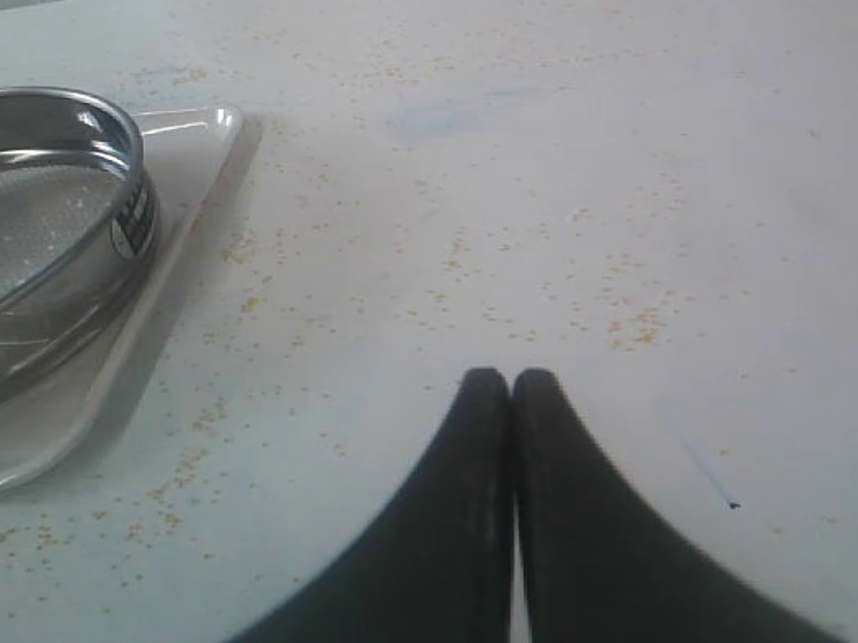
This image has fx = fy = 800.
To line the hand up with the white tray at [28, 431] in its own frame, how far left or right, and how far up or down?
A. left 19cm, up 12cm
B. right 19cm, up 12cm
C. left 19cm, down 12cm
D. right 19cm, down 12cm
C
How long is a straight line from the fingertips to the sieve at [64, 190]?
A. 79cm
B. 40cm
B
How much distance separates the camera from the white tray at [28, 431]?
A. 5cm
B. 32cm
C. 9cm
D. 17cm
B
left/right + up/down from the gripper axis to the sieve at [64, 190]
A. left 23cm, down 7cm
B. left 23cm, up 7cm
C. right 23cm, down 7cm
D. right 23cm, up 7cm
A
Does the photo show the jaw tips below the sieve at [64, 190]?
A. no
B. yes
B
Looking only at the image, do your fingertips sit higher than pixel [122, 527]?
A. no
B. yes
B
